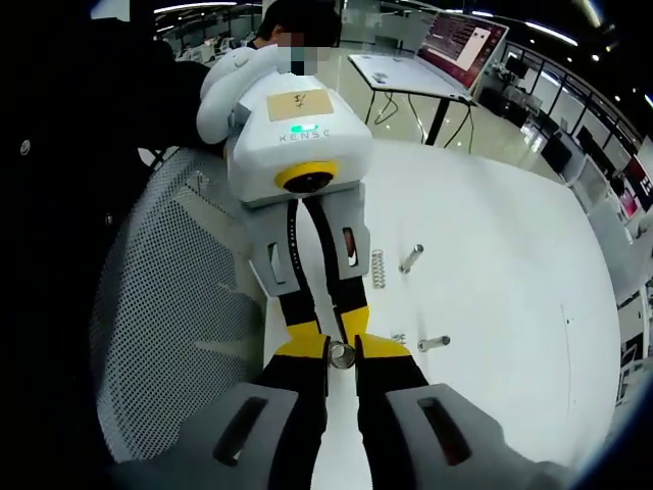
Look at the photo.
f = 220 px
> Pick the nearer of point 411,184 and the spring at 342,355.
The spring at 342,355 is closer to the camera.
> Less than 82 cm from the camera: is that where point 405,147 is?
Yes.
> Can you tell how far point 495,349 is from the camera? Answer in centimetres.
I'd estimate 22.3 cm.
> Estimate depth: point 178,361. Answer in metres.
It's about 0.152 m away.
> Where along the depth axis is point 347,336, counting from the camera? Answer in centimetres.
14.5 cm, roughly.
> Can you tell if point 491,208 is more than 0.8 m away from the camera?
No.
